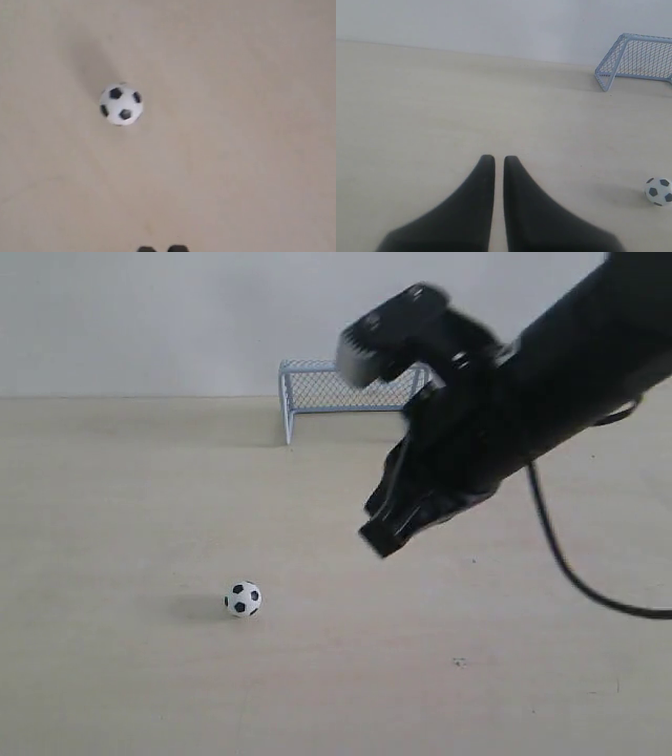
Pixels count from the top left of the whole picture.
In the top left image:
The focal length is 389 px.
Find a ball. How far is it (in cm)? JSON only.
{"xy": [121, 103], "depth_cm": 29.9}
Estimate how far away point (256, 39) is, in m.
0.350
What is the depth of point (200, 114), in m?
0.330
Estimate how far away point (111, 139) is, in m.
0.326
